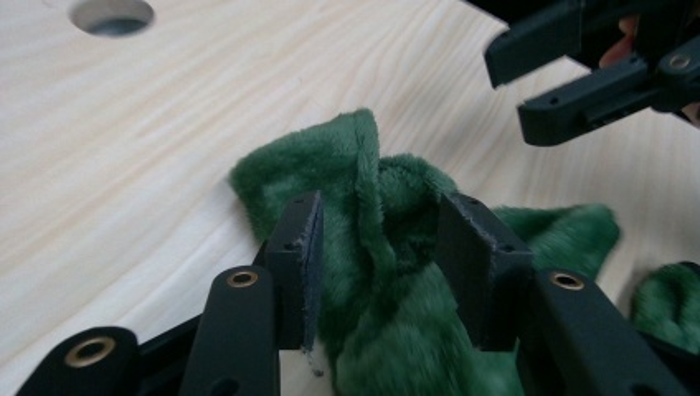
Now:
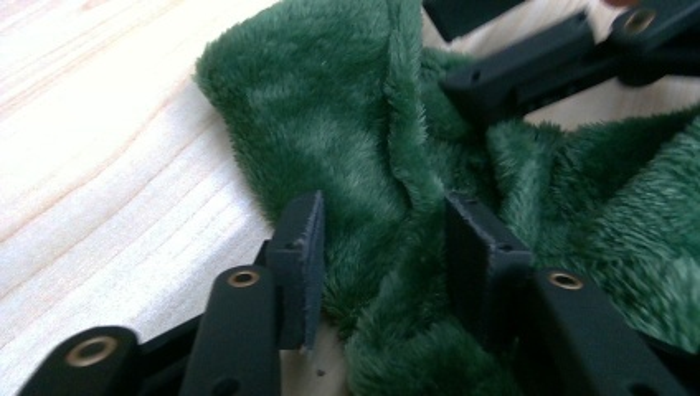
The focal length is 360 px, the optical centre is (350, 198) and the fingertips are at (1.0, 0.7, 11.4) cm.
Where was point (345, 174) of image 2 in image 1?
[330, 242]
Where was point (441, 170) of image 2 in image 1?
[392, 244]
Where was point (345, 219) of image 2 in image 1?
[332, 272]
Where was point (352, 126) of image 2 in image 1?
[334, 211]
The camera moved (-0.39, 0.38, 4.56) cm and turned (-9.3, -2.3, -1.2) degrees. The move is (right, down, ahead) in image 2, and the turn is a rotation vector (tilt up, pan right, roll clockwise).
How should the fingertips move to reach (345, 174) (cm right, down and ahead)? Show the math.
Match in image 1: (330, 242)
Lens distortion: small
Corrected for the turn = (330, 242) rotated by (9.3, 2.3, 1.2) degrees = (344, 183)
Parallax in y = 183 - 174 = 9 px, too small to triangulate
Estimated depth ≈ 9.7 cm
Right of the camera = (x - centre x) · depth / focal length = (345 - 350) · 9.7 / 360 = -0.1 cm
Down from the camera = (y - centre y) · depth / focal length = (174 - 198) · 9.7 / 360 = -0.6 cm
From the fingertips = (right, down, depth) - fingertips = (-0.1, -0.6, 9.7) - (1.0, 0.7, 11.4) = (-1.1, -1.3, -1.7) cm
Between the fingers? no
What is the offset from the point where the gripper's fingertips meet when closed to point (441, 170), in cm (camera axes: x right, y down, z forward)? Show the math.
Match in image 1: (392, 244)
Lens distortion: small
Corrected for the turn = (392, 244) rotated by (9.3, 2.3, 1.2) degrees = (406, 186)
Parallax in x = 406 - 441 = -35 px
Pixels from centre = 406 - 350 = 56 px
Depth = (focal length · move right - pixels from centre · move ahead) / parallax = (360 · (-0.39) - 56 · 4.56) / (-35) = (-140.4 - 255.36) / (-35) = -395.76 / (-35) = 11.3 cm
Right of the camera = (x - centre x) · depth / focal length = (441 - 350) · 11.3 / 360 = 2.9 cm
Down from the camera = (y - centre y) · depth / focal length = (170 - 198) · 11.3 / 360 = -0.9 cm
From the fingertips = (right, down, depth) - fingertips = (2.9, -0.9, 11.3) - (1.0, 0.7, 11.4) = (1.9, -1.6, -0.1) cm
Between the fingers? maybe
